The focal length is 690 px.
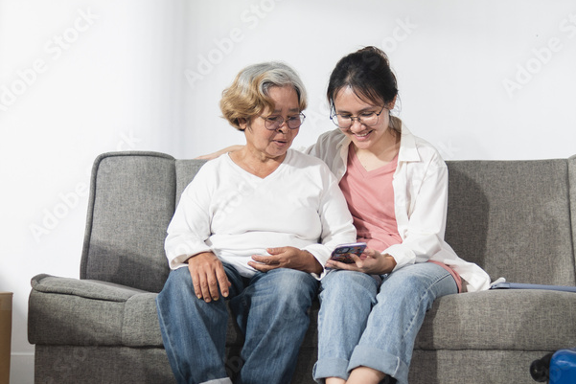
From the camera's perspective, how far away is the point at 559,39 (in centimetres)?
267

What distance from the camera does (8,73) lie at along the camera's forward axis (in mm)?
2759

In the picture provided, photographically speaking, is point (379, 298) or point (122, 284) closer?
point (379, 298)

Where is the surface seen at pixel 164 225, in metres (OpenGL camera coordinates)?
(-0.39, -0.11, -2.20)

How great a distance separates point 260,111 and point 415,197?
1.61 feet

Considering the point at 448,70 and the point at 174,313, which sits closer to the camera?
the point at 174,313

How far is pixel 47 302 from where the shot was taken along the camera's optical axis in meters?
1.72

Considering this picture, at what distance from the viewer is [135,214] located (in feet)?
7.20

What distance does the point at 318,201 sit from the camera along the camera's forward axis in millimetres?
1861

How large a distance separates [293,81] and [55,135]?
1.27 metres

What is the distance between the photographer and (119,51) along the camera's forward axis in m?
2.77

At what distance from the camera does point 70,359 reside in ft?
5.59

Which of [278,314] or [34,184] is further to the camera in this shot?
[34,184]

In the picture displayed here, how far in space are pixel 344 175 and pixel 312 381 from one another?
62 cm

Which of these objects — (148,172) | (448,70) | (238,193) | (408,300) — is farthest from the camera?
(448,70)

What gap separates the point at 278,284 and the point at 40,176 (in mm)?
1478

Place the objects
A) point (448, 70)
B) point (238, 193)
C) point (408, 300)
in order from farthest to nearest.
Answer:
point (448, 70), point (238, 193), point (408, 300)

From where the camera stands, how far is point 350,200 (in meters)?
2.00

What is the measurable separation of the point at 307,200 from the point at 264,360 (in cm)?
45

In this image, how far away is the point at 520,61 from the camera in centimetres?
267

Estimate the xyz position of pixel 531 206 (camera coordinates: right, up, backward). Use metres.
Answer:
(0.77, -0.05, -2.18)

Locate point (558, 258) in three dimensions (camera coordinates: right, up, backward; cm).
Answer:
(84, -21, -213)

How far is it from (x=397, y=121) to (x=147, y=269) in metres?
0.89
